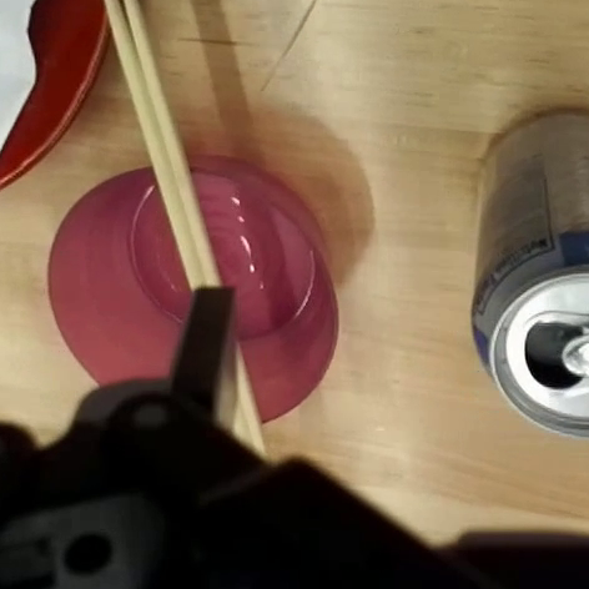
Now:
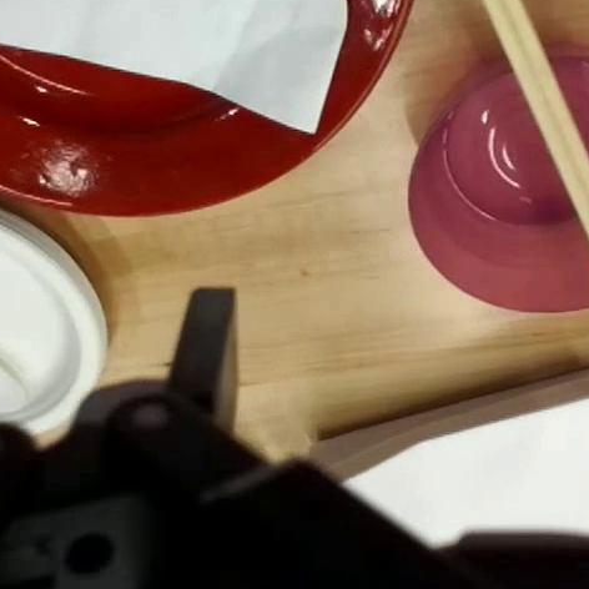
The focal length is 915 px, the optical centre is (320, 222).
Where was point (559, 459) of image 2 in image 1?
hidden
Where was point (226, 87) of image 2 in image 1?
out of view
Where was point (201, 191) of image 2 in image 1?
out of view
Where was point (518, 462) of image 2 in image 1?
hidden
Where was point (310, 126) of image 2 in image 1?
out of view
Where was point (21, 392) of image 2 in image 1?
out of view
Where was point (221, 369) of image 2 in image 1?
on the gripper
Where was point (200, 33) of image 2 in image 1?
out of view
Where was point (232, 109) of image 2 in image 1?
out of view
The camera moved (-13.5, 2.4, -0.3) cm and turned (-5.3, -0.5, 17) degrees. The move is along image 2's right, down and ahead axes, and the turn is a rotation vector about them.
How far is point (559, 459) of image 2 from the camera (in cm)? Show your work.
Same point in image 1: hidden, so can't triangulate
Depth by eye ≈ 45.5 cm
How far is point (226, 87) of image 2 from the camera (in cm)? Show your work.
Same point in image 1: out of view, so can't triangulate
Depth by eye ≈ 38.7 cm
